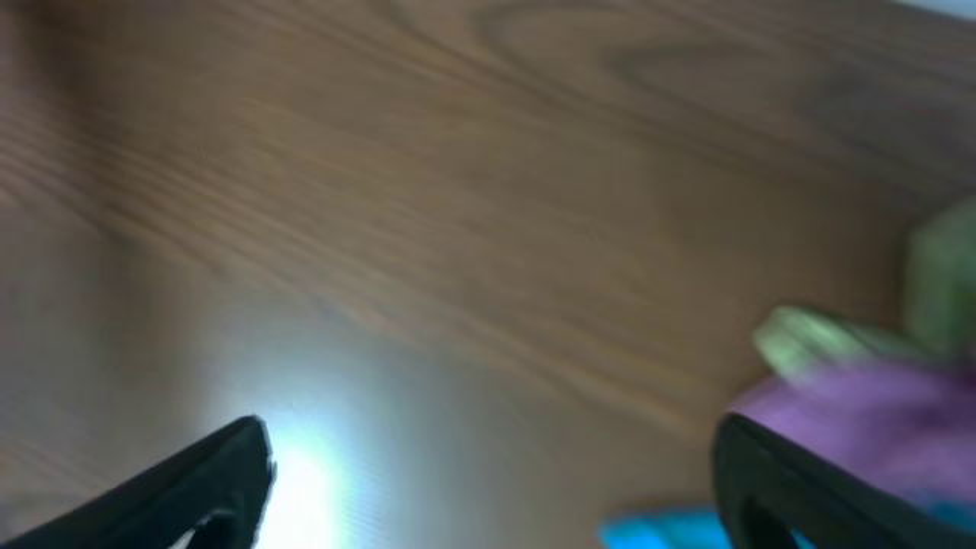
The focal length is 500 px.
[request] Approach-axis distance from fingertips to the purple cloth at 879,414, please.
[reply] 16.9 cm
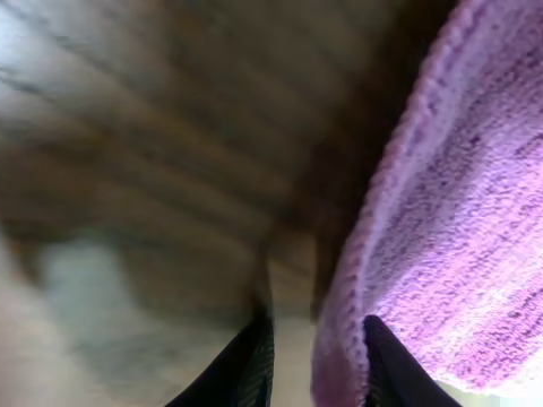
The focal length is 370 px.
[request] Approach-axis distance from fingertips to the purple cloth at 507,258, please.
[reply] 2.6 cm
